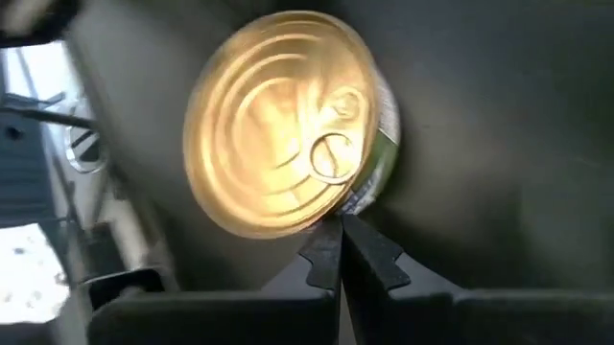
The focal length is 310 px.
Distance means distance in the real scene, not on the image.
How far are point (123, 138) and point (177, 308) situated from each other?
24.2 centimetres

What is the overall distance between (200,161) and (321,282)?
91 mm

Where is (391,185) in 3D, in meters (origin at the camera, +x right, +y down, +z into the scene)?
(0.035, 0.005, 0.137)

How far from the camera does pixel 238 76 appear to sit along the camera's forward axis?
13.2 cm

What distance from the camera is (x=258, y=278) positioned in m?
0.167

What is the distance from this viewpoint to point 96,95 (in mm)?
258

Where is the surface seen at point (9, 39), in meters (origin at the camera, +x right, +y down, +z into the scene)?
(-0.121, -0.054, 0.124)

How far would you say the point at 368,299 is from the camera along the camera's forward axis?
0.228 ft

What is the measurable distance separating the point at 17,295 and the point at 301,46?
2066 millimetres

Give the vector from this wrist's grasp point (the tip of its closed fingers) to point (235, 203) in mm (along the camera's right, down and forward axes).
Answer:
(-40, -7, 14)

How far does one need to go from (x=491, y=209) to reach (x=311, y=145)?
73 mm

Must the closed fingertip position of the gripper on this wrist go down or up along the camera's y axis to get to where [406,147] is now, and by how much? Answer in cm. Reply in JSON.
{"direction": "up", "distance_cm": 3.0}

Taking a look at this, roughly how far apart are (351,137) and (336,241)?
4.1 centimetres

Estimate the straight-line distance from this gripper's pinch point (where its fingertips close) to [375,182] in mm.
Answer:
23

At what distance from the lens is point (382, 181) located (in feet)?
0.406

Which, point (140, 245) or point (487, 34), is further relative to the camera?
point (140, 245)

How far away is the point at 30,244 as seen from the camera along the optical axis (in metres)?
1.629

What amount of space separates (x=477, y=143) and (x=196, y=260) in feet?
0.541

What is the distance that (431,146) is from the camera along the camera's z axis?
0.131 metres

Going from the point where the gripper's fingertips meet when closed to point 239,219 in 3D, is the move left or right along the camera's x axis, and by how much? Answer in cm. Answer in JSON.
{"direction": "left", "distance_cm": 3.8}

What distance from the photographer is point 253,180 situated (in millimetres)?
123

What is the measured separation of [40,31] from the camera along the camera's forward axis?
138 millimetres

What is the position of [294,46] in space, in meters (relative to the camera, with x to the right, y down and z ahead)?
(-0.007, -0.050, 0.122)

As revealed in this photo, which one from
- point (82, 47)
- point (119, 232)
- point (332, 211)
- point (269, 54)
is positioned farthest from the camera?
point (82, 47)

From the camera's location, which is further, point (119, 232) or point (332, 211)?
point (119, 232)

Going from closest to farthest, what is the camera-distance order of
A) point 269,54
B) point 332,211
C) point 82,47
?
1. point 332,211
2. point 269,54
3. point 82,47

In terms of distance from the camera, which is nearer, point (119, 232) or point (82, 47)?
point (119, 232)
